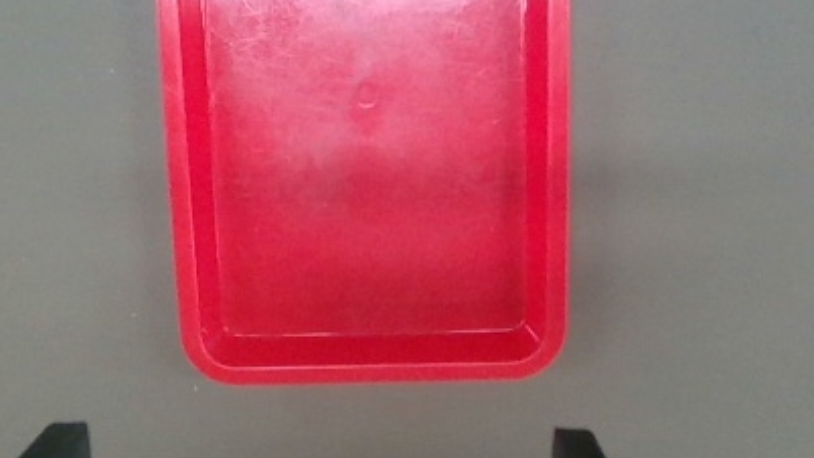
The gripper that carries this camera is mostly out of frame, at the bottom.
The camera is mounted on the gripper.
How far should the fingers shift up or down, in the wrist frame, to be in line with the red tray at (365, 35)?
101 millimeters up relative to the gripper axis.
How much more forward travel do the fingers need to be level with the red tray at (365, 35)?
About 383 millimeters, forward only.
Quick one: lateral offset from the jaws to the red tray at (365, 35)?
It's 3 millimeters right.
